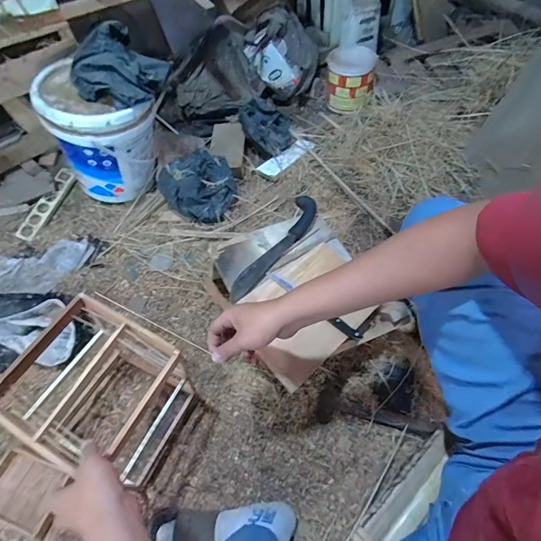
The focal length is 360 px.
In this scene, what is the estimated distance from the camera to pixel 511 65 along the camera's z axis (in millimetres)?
1285

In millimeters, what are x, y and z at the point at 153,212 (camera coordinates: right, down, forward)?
(-384, -193, 1164)

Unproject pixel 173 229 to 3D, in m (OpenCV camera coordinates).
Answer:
(-0.299, -0.130, 1.101)

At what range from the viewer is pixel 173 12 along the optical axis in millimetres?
1418

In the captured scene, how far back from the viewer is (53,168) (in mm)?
1205

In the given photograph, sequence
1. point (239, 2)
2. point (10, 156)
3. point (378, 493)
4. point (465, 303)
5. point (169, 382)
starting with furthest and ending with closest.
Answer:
point (239, 2) → point (10, 156) → point (169, 382) → point (378, 493) → point (465, 303)

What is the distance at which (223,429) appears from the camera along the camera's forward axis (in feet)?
2.780

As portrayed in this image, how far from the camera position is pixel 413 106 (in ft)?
3.987

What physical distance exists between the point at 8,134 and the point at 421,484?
142.1cm

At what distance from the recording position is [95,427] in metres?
0.844

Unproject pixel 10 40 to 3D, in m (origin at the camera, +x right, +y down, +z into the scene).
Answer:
(-0.679, -0.603, 0.905)

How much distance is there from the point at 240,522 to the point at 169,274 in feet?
1.991

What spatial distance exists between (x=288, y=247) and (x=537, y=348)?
538mm

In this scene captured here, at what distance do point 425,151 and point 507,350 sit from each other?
887mm

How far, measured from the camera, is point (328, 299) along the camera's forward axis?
0.459m

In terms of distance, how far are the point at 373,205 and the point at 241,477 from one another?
859 millimetres

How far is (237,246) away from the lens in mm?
814

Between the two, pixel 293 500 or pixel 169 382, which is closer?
pixel 293 500

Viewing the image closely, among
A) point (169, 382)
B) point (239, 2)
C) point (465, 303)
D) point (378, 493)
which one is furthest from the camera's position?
point (239, 2)

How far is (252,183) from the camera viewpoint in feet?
3.989

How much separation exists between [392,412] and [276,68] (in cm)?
120.1

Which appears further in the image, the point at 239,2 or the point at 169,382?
the point at 239,2
